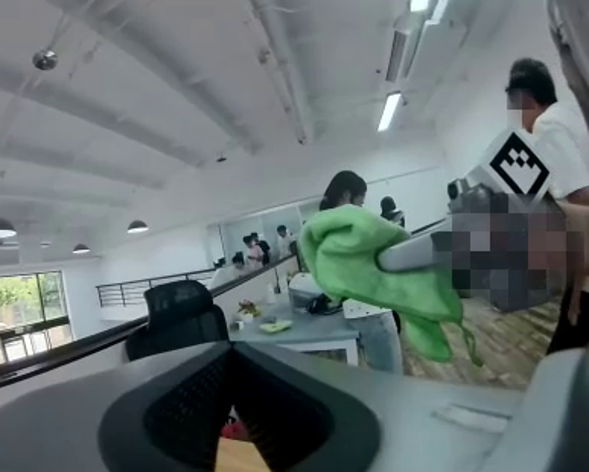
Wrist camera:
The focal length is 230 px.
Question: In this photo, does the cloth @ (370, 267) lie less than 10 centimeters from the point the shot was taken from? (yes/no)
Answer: no

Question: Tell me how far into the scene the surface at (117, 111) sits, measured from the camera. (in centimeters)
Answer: 259 centimeters

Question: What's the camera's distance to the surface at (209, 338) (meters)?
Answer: 0.96 meters

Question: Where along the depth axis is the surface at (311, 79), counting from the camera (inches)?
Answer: 126 inches

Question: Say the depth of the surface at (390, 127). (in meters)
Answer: 5.00 meters

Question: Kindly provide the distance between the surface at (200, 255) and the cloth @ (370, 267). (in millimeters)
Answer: 5700 millimeters

